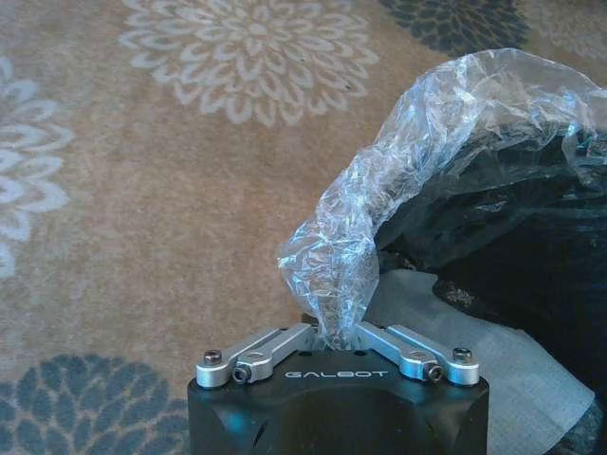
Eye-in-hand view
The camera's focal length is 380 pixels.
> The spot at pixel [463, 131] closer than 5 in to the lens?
No
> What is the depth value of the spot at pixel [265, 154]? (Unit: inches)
22.1 in
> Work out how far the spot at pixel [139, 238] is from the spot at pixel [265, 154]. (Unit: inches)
8.5 in
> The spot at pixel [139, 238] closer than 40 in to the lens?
Yes
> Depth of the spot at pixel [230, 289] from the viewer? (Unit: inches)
18.4 in
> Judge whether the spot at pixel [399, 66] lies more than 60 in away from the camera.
No
